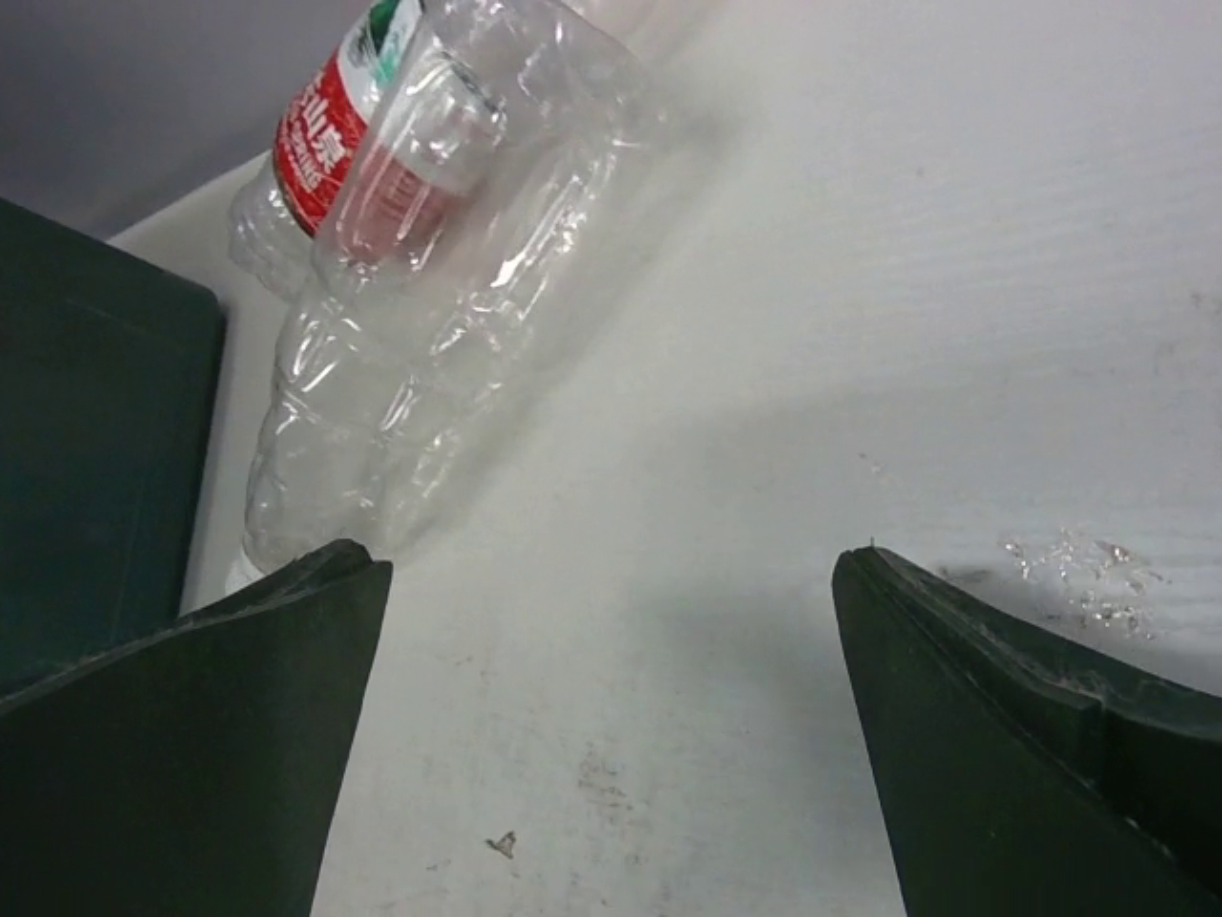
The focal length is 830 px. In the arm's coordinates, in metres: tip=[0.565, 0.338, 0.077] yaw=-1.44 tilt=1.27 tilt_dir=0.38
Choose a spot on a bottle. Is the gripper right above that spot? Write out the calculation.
Bottle: at (283, 199)
Going straight down, the gripper lands at: (762, 595)
Gap right in the picture: about -0.145 m
Gap up in the picture: about 0.140 m
Picture right, in the arm's axes = (cos(yaw), sin(yaw)) = (cos(-1.44), sin(-1.44)) = (0.130, -0.991)
Picture up, in the arm's axes = (-sin(yaw), cos(yaw)) = (0.991, 0.130)
Move = gap right * picture right + gap up * picture up = -0.145 * (0.130, -0.991) + 0.140 * (0.991, 0.130) = (0.120, 0.162) m
New position = tip + move = (0.565, 0.338) + (0.120, 0.162) = (0.685, 0.500) m
Distance to move = sqrt(0.120^2 + 0.162^2) = 0.202 m
Lined up (within 0.02 m)? 0.202 >= 0.02, so no
